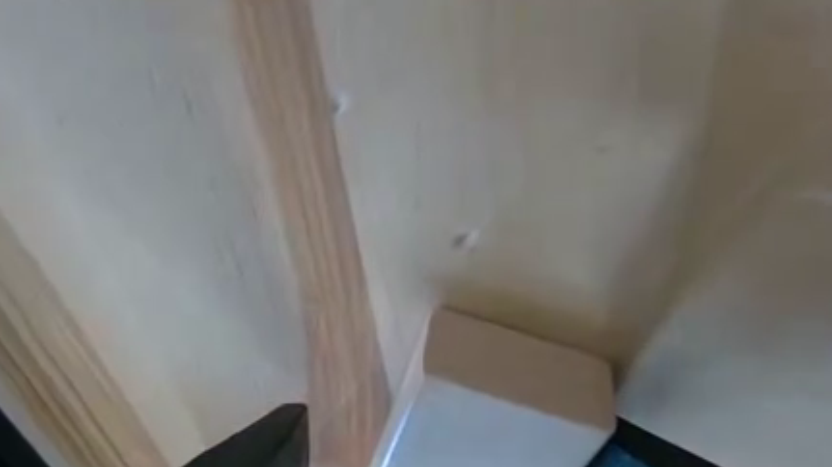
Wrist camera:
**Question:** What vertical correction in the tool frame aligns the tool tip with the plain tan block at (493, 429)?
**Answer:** up by 13 millimeters

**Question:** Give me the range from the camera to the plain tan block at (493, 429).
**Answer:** roughly 86 millimeters

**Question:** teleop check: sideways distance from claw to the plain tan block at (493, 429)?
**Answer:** right by 3 millimeters

